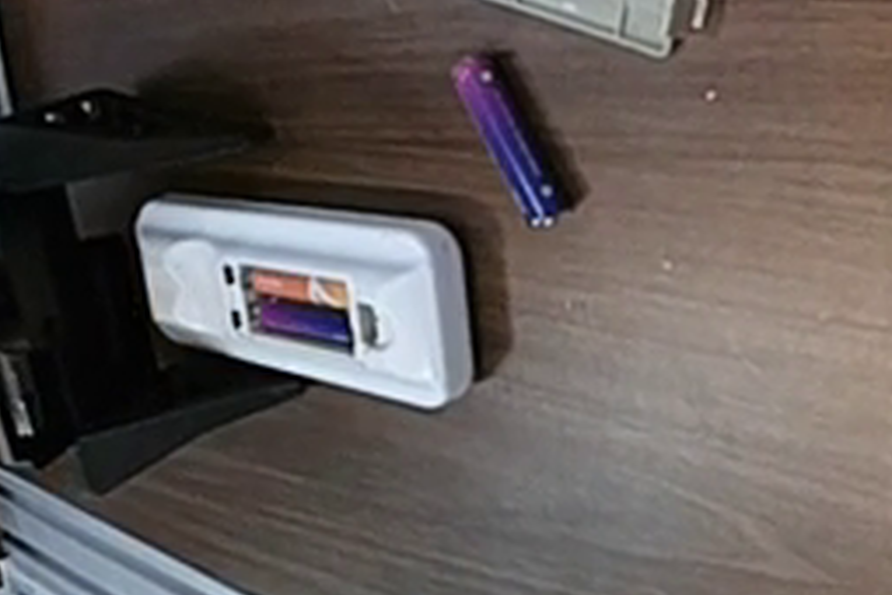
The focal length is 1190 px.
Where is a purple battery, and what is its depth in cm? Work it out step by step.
Location: (480, 82)
Opposite edges: (465, 56), (551, 220)
Size in pixels = sqrt((551 - 465)^2 + (220 - 56)^2) = 185 px
True size: about 4.4 cm
Distance from the camera = focal length * true size / size in pixels = 1190 * 4.4 / 185 = 28.3 cm
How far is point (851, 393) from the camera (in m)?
0.254
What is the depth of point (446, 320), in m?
0.301
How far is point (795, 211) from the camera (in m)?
0.246
